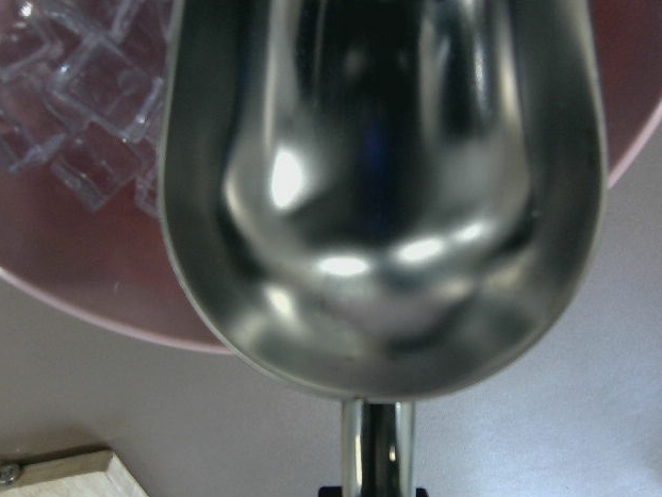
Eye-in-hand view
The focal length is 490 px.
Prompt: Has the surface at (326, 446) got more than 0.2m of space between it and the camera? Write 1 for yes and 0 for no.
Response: 1

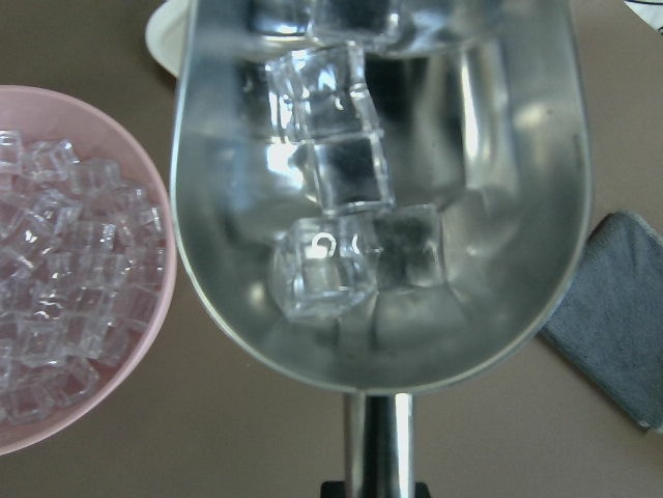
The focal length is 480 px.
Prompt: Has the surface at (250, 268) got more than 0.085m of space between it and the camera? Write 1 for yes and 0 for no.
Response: 1

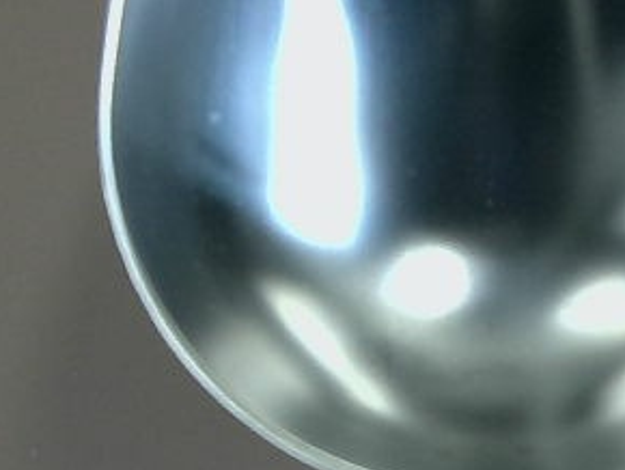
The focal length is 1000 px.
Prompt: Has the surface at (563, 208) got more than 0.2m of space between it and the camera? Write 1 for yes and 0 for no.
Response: 0

